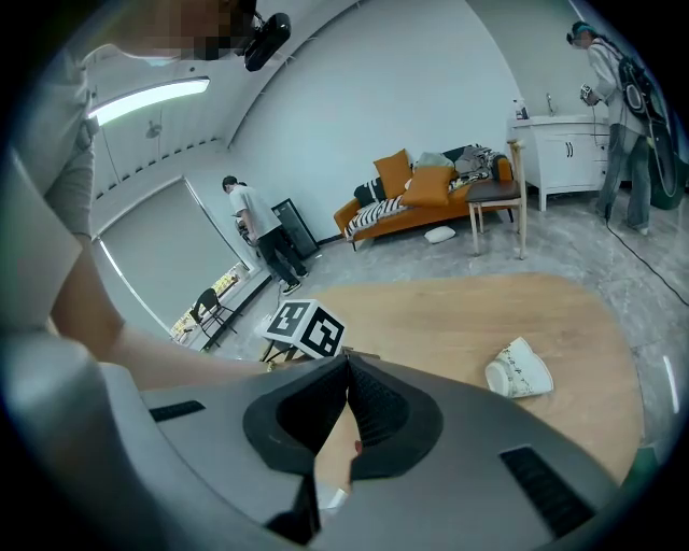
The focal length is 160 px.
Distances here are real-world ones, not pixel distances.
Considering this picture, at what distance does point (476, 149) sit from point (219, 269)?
12.525 ft

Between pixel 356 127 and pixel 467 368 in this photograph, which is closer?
pixel 467 368

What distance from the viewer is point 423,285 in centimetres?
42.1

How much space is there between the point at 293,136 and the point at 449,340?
277.7cm

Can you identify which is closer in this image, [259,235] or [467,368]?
[467,368]

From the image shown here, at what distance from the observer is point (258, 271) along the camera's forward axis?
2.77 metres

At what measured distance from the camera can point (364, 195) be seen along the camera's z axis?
6.448ft

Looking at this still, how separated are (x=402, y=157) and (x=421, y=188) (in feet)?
2.10

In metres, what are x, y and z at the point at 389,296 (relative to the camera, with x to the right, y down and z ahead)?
(0.119, 0.057, 0.457)

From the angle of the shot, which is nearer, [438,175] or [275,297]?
[438,175]

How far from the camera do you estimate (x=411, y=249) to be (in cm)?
143.1

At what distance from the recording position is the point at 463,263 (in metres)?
0.98

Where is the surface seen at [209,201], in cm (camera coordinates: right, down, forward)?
(-235.3, -127.9, 211.0)

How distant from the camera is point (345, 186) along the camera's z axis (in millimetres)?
2062

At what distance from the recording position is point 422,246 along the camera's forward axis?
54.00 inches

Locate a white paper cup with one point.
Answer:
(520,370)

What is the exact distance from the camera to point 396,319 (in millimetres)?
383

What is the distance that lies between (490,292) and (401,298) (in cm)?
22.2
